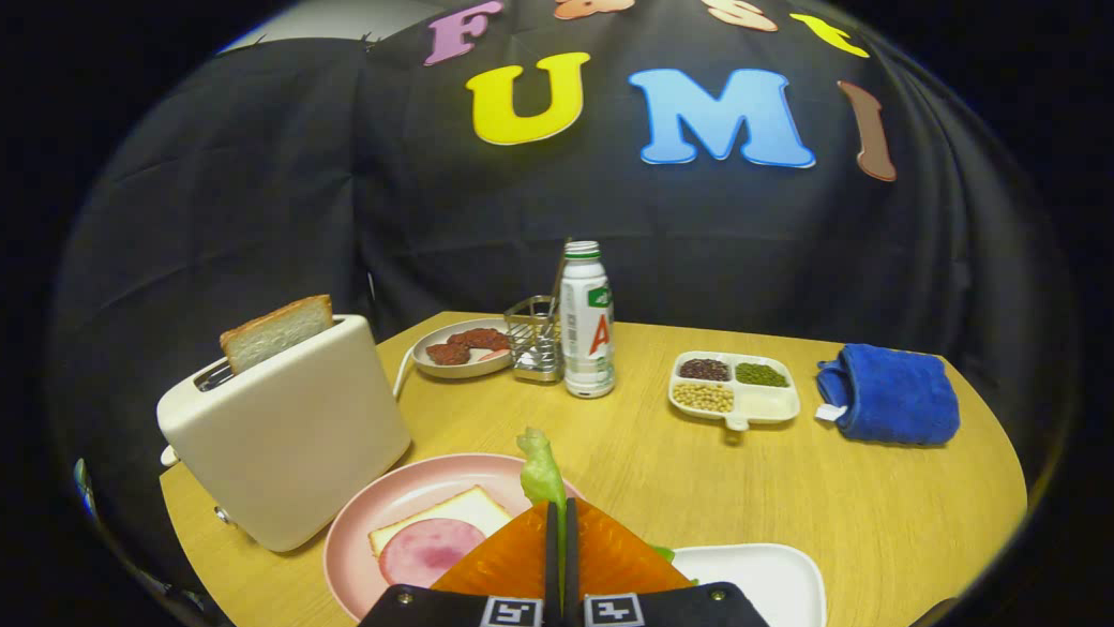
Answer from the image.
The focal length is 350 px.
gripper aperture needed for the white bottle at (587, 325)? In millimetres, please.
60 millimetres.
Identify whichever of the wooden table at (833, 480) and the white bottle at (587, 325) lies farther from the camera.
The white bottle.
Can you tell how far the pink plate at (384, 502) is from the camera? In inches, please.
9.7 inches.
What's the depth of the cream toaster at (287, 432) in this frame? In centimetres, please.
19.2 centimetres.
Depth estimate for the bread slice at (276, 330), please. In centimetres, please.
20.1 centimetres.
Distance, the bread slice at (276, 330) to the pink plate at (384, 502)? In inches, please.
7.5 inches.
